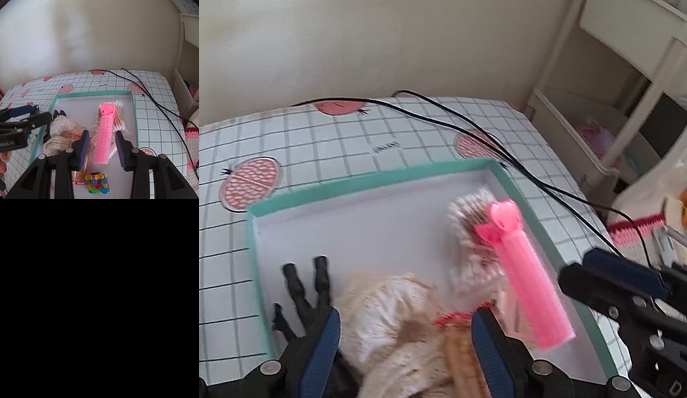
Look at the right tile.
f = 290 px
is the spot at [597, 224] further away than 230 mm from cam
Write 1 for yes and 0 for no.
1
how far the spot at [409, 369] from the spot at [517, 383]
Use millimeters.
84 mm
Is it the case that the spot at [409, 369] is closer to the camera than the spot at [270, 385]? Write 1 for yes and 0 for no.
0
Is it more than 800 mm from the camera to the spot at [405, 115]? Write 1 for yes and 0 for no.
0
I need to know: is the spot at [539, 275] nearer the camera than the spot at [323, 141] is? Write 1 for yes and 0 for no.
1
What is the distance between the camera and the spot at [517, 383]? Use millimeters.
66 mm
